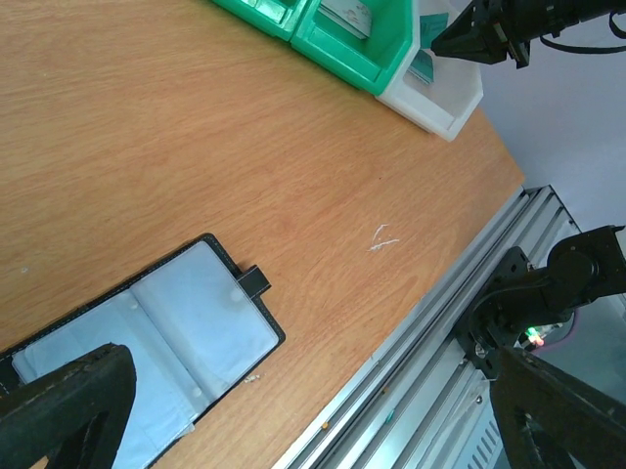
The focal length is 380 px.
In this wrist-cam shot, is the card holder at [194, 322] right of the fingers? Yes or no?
no
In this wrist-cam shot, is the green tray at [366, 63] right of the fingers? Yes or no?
yes
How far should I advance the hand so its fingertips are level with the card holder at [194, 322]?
0.136 m
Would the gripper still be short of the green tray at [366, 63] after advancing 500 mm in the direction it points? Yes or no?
no
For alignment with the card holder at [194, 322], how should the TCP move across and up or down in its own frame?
left 0.082 m, then down 0.099 m
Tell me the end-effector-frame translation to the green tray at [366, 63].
right 0.055 m, then up 0.056 m, then forward 0.386 m
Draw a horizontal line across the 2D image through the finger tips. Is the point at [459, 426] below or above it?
below
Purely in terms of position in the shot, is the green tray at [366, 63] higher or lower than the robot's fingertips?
higher
